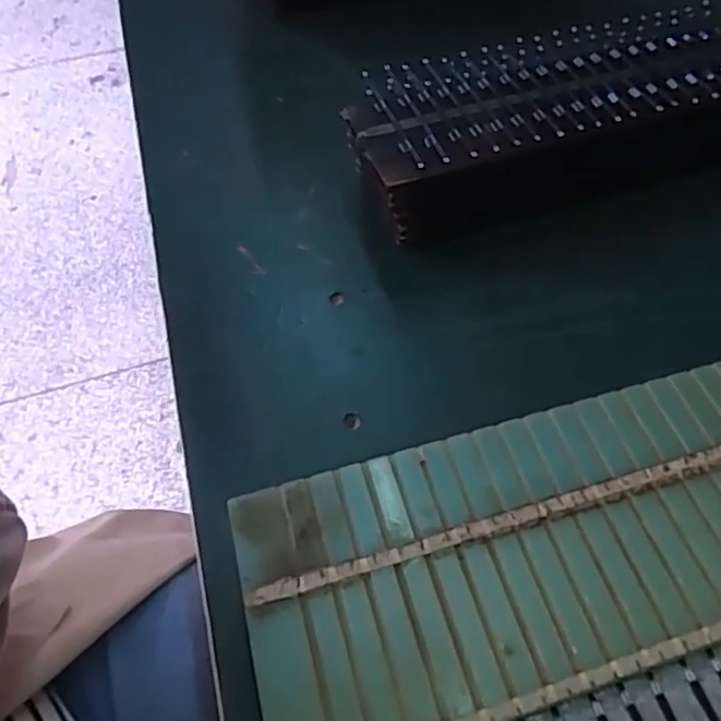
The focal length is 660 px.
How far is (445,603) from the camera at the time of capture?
0.813 feet

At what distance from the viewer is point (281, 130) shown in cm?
40.5

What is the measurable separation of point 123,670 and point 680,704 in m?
0.277

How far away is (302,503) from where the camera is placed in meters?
0.273

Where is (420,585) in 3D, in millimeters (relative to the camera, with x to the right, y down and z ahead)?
(22, 81, 251)

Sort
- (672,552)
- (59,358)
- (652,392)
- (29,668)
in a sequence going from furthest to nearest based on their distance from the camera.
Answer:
(59,358) > (29,668) > (652,392) > (672,552)

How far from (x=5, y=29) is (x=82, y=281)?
1.028 metres

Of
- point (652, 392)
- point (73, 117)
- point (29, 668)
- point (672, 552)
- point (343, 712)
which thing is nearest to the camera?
point (343, 712)

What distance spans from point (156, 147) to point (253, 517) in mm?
245

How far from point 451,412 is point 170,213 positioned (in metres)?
0.195

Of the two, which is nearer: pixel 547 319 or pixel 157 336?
pixel 547 319

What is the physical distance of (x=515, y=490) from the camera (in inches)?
10.74

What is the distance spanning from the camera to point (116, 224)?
4.558 ft

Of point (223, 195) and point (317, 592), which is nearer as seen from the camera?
point (317, 592)

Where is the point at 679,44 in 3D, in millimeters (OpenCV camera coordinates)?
(185, -183, 361)

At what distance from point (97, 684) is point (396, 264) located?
10.69 inches

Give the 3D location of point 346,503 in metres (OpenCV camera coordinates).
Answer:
(-0.005, 0.056, 0.273)

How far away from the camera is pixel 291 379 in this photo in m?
0.311

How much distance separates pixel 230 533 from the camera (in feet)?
0.879

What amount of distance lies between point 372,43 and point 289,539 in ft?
1.193

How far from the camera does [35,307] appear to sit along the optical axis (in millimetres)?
1281

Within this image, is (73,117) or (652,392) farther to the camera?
(73,117)

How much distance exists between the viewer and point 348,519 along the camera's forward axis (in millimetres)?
269
